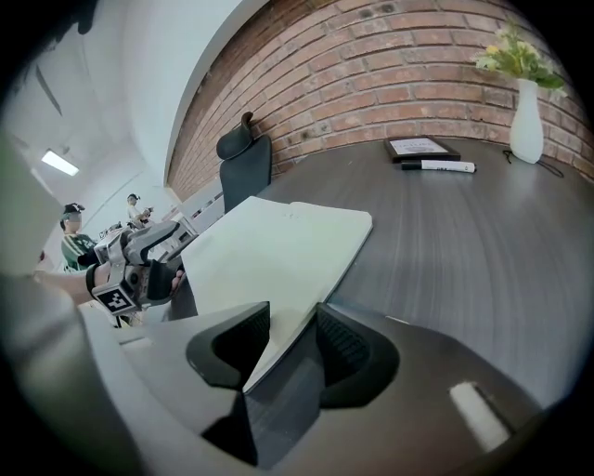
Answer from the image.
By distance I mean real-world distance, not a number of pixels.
The segment joining the spot at pixel (268,235) and the spot at pixel (380,176) has a length of 8.8 in.
The spot at pixel (349,317) lies at roughly 3.0 in from the camera.
The spot at pixel (292,263) sits 5.5 in from the camera.
Between the spot at pixel (400,146) and the spot at pixel (292,263), the distance is 15.5 in.
